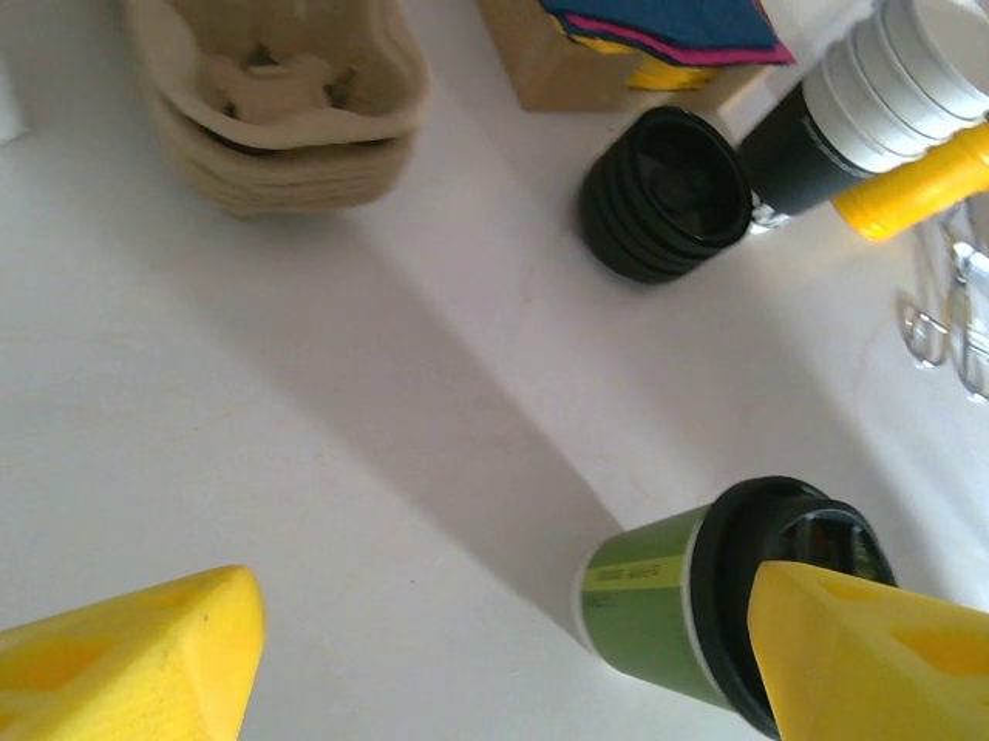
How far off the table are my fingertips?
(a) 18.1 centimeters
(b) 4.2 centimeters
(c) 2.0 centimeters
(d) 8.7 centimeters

(a) 18.1 centimeters

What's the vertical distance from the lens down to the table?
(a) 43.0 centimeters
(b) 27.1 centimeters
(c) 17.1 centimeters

(b) 27.1 centimeters

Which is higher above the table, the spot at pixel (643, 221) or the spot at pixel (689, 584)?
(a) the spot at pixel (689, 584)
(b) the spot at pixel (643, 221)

(a) the spot at pixel (689, 584)

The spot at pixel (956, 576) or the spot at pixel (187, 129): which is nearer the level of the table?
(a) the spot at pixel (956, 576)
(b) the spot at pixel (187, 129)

(a) the spot at pixel (956, 576)

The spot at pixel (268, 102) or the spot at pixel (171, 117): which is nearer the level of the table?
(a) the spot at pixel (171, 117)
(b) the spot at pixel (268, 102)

(b) the spot at pixel (268, 102)

